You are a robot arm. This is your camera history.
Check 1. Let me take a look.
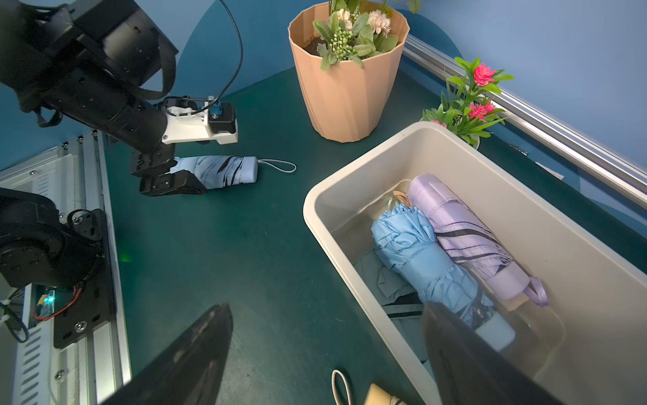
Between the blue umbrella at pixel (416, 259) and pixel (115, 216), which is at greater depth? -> Pixel (115, 216).
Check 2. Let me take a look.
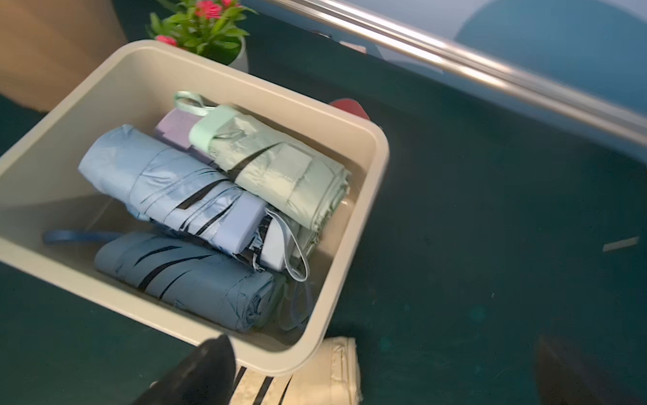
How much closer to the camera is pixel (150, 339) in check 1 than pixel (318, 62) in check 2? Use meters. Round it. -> 0.25 m.
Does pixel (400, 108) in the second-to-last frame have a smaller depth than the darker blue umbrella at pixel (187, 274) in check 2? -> No.
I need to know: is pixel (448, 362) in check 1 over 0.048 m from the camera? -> Yes.
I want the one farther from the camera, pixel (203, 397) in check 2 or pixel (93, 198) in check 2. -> Pixel (93, 198) in check 2.
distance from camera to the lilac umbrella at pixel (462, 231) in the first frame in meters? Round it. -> 0.26 m.
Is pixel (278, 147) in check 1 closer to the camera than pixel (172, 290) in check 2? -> No.
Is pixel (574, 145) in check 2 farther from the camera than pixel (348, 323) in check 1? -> Yes.
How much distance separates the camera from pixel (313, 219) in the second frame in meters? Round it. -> 0.33 m.
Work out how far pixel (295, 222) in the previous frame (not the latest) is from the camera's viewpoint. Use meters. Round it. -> 0.40 m.
